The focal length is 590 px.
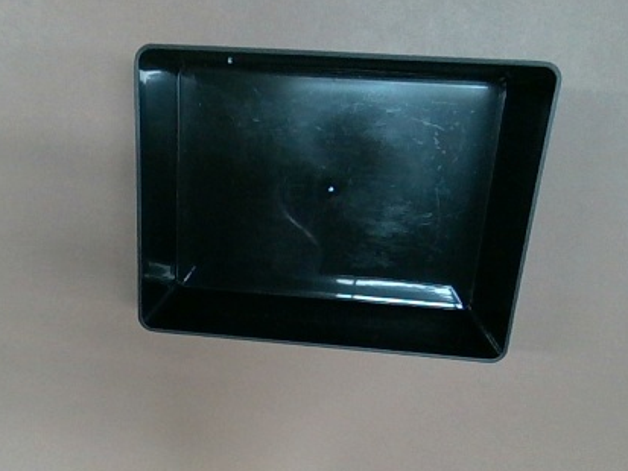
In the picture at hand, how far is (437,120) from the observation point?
565 mm

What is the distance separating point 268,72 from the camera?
560 millimetres

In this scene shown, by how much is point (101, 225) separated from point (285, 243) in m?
0.19

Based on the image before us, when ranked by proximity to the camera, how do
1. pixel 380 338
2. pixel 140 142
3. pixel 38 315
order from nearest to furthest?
pixel 140 142, pixel 380 338, pixel 38 315

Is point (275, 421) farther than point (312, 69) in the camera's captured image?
Yes

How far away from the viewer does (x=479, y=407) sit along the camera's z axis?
24.65 inches

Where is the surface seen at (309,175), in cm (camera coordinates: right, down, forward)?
(-0.6, -5.7, 58.1)

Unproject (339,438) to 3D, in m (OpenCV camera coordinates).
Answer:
(0.029, 0.225, 0.641)

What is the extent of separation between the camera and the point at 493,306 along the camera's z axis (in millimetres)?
546

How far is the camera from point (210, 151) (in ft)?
1.90

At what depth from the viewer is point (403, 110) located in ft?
1.85

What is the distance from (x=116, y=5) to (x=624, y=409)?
2.101 feet

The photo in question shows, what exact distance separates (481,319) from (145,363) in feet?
1.17

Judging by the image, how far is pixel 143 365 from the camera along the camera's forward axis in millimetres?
632

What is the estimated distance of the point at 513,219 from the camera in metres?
0.52

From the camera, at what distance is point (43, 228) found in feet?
1.97

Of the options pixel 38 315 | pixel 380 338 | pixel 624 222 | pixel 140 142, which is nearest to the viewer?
pixel 140 142

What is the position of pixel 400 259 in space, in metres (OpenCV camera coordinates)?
(0.085, 0.024, 0.597)

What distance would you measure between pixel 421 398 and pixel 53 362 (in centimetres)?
41.1

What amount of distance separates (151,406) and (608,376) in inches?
19.11

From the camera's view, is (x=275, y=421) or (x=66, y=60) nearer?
(x=66, y=60)

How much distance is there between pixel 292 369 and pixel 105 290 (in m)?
0.22

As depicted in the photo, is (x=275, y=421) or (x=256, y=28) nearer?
(x=256, y=28)
